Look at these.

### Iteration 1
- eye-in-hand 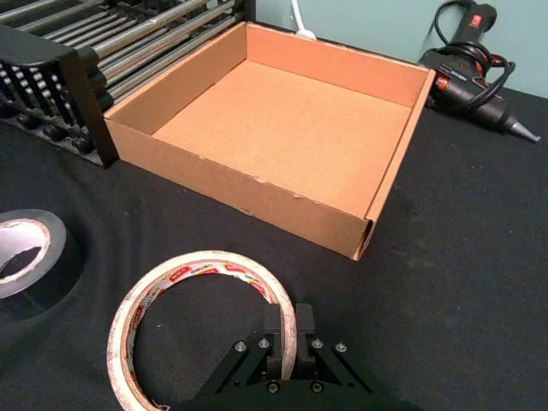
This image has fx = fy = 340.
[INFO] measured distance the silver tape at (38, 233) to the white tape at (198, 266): 10 cm

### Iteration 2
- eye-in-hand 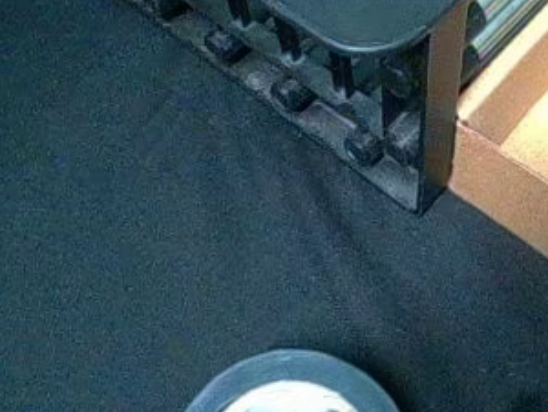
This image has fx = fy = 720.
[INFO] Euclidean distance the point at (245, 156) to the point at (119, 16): 8 cm
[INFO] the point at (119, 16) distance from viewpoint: 27 cm

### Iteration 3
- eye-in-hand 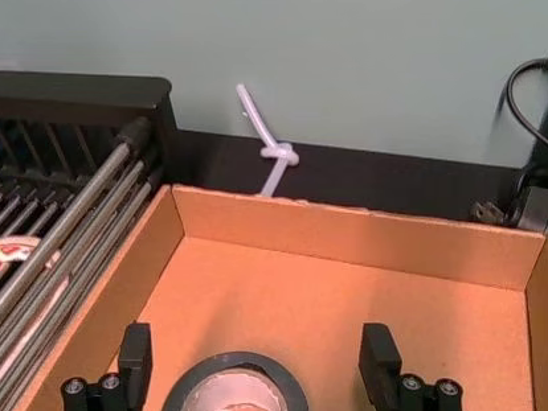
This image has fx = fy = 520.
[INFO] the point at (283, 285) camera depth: 28 cm
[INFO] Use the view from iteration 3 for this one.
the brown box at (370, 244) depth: 28 cm

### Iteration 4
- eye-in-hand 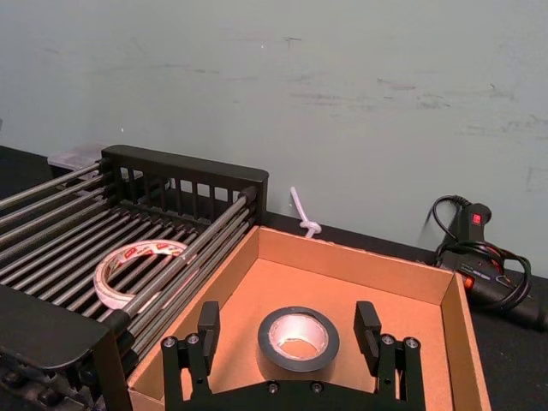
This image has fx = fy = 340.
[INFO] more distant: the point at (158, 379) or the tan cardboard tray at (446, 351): The tan cardboard tray at (446, 351)
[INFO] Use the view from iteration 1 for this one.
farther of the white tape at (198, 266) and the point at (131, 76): The point at (131, 76)
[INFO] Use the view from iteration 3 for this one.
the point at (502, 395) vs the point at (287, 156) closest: The point at (502, 395)
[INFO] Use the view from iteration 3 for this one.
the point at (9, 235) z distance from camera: 30 cm
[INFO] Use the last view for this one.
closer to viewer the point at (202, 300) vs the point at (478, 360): The point at (478, 360)
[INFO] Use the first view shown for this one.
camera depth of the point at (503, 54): 35 cm
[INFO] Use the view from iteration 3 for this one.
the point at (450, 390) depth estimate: 16 cm
